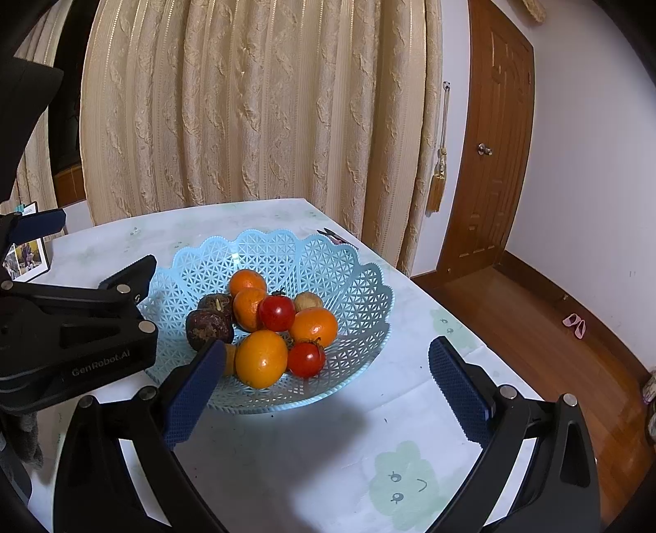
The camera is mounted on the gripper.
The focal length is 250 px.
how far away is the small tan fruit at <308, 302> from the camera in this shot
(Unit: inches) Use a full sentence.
The depth of the small tan fruit at <308, 302> is 8.8 in.
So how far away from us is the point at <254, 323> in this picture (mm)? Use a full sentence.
Along the camera's viewing axis, the point at <254, 323> is 193 mm out.
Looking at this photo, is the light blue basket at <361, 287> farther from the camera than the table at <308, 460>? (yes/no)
Yes
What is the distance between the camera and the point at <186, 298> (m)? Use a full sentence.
In this image, the depth of the point at <186, 298> is roughly 0.216 m.
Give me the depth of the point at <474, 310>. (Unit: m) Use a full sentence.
The point at <474, 310> is at a depth of 1.434 m.
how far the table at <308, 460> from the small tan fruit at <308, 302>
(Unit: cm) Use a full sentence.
From the table at <308, 460> to the small tan fruit at <308, 302> it is 13.4 cm.
